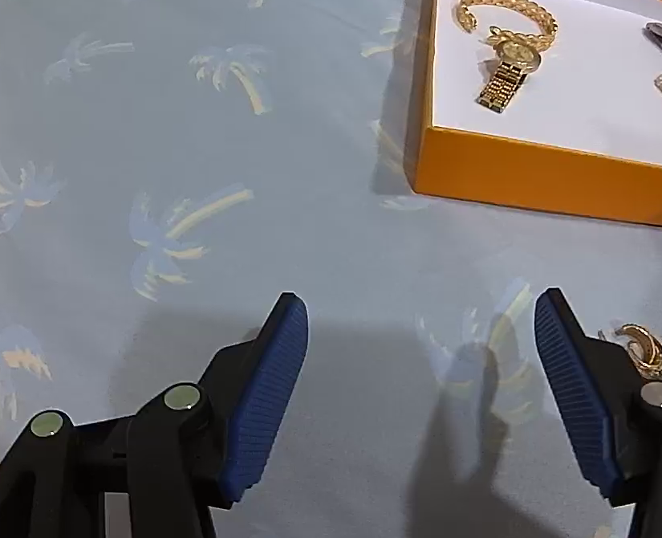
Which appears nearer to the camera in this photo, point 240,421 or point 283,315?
point 240,421

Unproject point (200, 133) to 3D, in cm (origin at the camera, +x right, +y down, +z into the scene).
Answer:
(-5.4, -5.2, 18.8)

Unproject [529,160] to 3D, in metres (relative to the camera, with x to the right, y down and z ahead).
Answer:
(0.064, -0.034, 0.147)

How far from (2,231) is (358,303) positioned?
0.136m

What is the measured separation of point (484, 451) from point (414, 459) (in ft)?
0.062

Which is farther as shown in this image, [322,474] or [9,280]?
[9,280]

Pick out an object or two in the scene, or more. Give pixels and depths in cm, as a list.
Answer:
- bed [114,147]: 18.3 cm

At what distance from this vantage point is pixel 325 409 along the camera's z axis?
0.132 m

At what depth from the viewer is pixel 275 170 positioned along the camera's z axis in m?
0.178

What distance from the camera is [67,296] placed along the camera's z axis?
0.481ft

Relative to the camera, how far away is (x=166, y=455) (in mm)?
71

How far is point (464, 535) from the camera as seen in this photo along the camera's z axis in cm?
11.2

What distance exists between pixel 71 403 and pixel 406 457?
0.313ft

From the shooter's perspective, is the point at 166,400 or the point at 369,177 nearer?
the point at 166,400

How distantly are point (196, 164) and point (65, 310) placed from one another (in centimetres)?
7.4

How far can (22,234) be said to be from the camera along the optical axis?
0.159m

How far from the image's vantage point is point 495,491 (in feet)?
0.386

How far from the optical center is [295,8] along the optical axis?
0.243m
